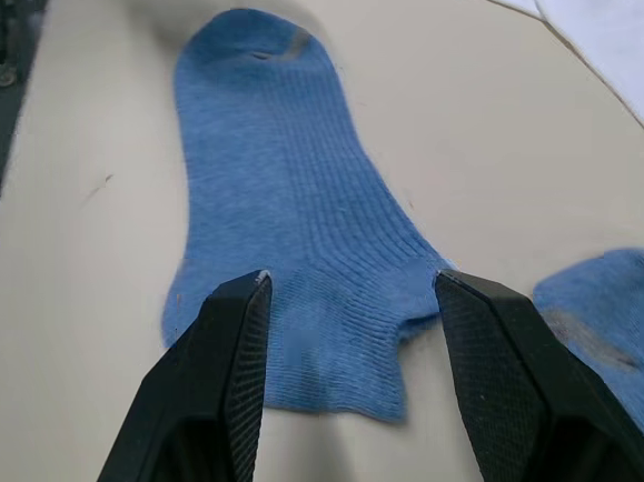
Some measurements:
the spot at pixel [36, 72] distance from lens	0.237m
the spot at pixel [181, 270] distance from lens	0.154m
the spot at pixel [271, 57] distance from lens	0.226m
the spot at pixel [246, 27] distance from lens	0.238m
